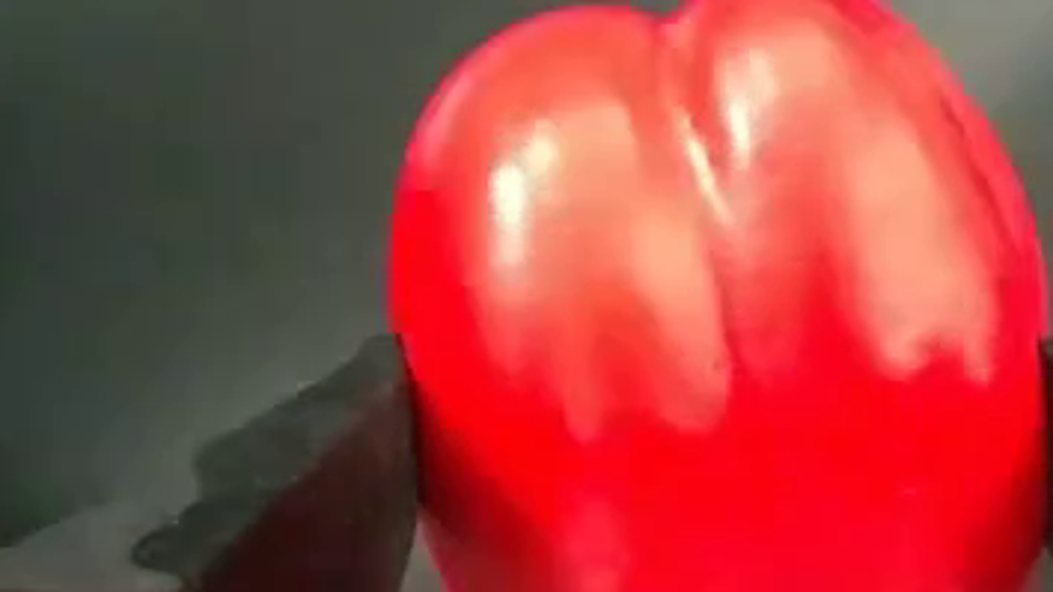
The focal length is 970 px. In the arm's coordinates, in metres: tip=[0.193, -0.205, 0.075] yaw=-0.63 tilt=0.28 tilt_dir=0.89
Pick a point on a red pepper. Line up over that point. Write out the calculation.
Red pepper: at (718, 352)
Where the gripper would land: (728, 380)
Offset right in the image ≈ -0.003 m
Offset up in the image ≈ 0.008 m
Image right, in the arm's axes = (cos(yaw), sin(yaw)) = (cos(-0.63), sin(-0.63)) = (0.808, -0.589)
Image up, in the arm's axes = (-sin(yaw), cos(yaw)) = (0.589, 0.808)
Move = offset right × image right + offset up × image up = -0.003 × (0.808, -0.589) + 0.008 × (0.589, 0.808) = (0.002, 0.008) m
New position = tip + move = (0.193, -0.205) + (0.002, 0.008) = (0.195, -0.197) m
Length of the move = √(0.002² + 0.008²) = 0.008 m
Lined up before moving (within 0.02 m)? 0.008 < 0.02, so yes
